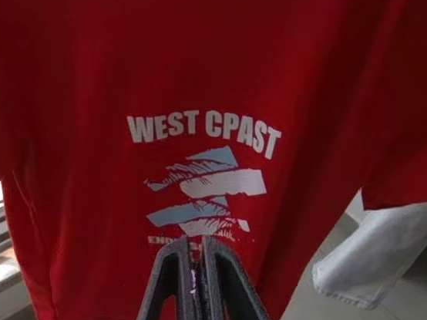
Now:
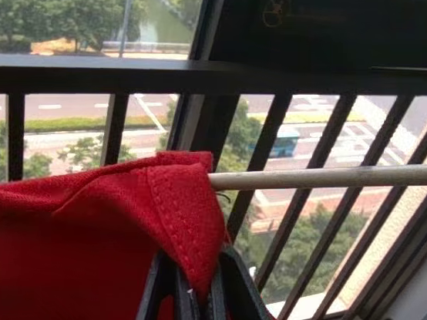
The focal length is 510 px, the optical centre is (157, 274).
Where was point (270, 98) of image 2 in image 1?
out of view
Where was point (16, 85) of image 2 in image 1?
out of view
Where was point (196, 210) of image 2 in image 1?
moved
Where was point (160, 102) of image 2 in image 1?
out of view
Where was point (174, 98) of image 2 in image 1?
out of view
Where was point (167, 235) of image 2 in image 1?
moved
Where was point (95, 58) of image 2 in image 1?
out of view
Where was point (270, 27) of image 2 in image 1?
out of view
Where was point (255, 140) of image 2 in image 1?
out of view
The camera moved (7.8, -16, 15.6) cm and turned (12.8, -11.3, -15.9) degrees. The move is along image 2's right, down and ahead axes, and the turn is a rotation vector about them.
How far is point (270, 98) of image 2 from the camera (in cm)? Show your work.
In image 1: out of view, so can't triangulate
Estimated depth ≈ 61.5 cm
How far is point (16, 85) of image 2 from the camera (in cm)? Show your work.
In image 1: out of view, so can't triangulate
Estimated depth ≈ 46.9 cm
